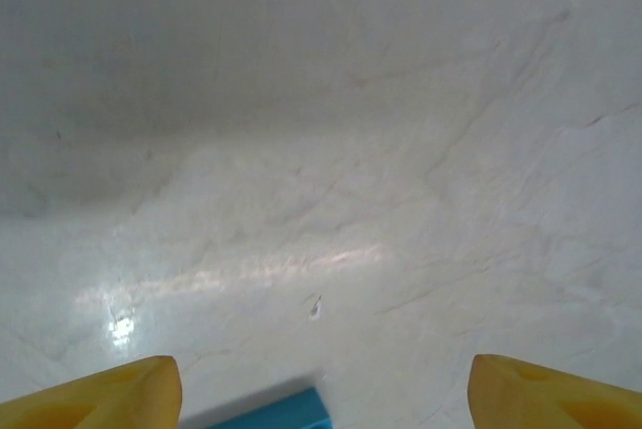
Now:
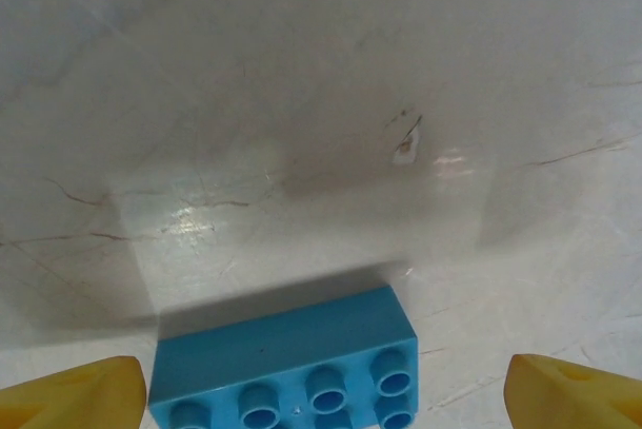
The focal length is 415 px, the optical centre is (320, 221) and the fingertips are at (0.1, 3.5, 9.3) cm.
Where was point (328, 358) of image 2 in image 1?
out of view
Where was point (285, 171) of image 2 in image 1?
[249, 332]
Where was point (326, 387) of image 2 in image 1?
out of view
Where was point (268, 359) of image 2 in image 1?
out of view
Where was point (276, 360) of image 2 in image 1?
out of view
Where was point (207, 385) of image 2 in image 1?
out of view
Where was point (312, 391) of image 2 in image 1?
out of view
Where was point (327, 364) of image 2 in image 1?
out of view
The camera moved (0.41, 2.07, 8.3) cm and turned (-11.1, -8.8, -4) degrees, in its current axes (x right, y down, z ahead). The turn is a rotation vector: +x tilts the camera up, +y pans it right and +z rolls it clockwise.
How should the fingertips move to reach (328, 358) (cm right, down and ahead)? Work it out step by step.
Match in image 1: out of view, so can't triangulate
Estimated depth ≈ 9.5 cm
Right of the camera = (x - centre x) × depth / focal length = (328 - 320) × 9.5 / 415 = 0.2 cm
Down from the camera = (y - centre y) × depth / focal length = (358 - 221) × 9.5 / 415 = 3.1 cm
Offset = (right, down, depth) - fingertips = (0.2, 3.1, 9.5) - (0.1, 3.5, 9.3) = (0.1, -0.4, 0.2) cm
If I closed now, would that point be between the fingertips? yes
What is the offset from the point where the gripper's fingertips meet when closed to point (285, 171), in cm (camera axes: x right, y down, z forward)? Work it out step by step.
Match in image 1: (249, 332)
Lens distortion: small
With the camera's turn undone = (249, 332) rotated by (11.1, 8.8, 4) degrees = (310, 245)
Shift in y = 245 - 171 = 74 px
Pixels from centre = 245 - 221 = 24 px
Depth = (focal length × move down - pixels from centre × move ahead) / shift = (415 × 2.07 - 24 × 8.3) / 74 = (859.05 - 199.2) / 74 = 659.85 / 74 = 8.9 cm
Right of the camera = (x - centre x) × depth / focal length = (285 - 320) × 8.9 / 415 = -0.8 cm
Down from the camera = (y - centre y) × depth / focal length = (171 - 221) × 8.9 / 415 = -1.1 cm
Offset = (right, down, depth) - fingertips = (-0.8, -1.1, 8.9) - (0.1, 3.5, 9.3) = (-0.9, -4.6, -0.4) cm
If I closed now, would that point be between the fingertips? no
